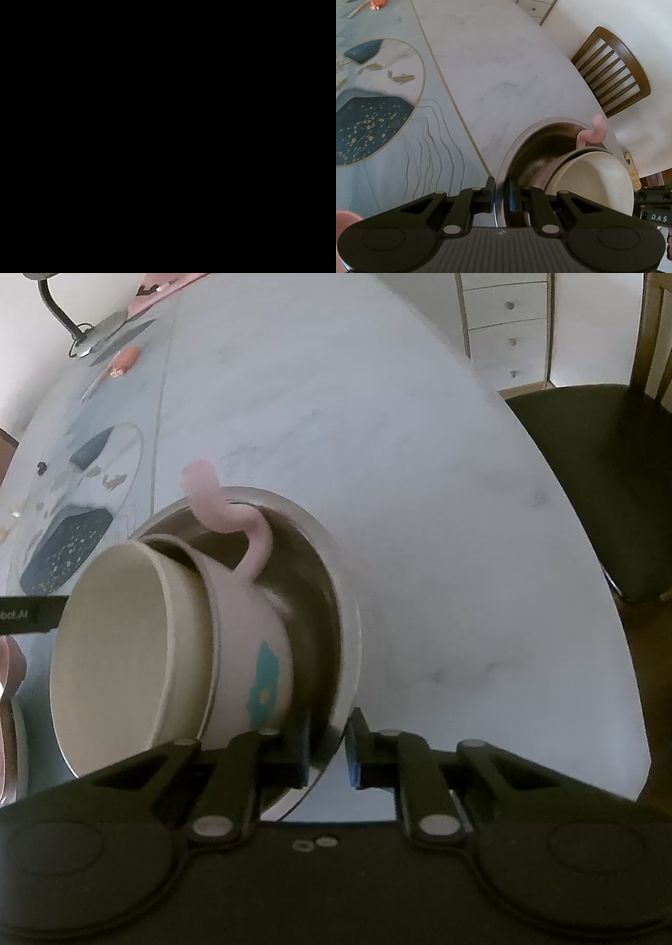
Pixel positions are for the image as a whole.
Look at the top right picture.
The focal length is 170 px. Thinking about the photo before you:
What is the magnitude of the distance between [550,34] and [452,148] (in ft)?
4.000

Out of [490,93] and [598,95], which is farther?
[598,95]

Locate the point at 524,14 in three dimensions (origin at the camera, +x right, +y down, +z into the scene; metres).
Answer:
(0.062, -0.366, 0.402)

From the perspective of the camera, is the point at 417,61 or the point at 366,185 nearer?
the point at 366,185

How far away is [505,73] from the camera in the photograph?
27.8 centimetres

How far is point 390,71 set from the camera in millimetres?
211

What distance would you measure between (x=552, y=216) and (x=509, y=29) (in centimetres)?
39.7

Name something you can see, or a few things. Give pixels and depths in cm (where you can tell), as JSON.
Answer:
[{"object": "steel bowl", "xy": [539, 122]}, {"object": "patterned blue mat", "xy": [369, 102], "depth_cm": 18.3}, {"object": "white table", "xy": [494, 64], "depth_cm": 27.8}, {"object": "cream bowl", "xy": [589, 179], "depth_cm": 16.1}, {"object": "curled handle", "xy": [592, 134]}]

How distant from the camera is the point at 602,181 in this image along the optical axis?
6.26 inches

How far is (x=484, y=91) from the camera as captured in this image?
251 mm

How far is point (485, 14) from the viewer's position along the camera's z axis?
340mm

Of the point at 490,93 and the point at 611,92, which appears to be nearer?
the point at 490,93

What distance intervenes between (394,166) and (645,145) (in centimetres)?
114.9

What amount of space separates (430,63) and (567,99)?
257 mm

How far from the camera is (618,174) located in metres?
0.153

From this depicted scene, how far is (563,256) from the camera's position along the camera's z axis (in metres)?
0.043

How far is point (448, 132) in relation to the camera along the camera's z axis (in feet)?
0.689

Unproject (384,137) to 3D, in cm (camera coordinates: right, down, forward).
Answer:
(-15.5, 0.1, 17.7)
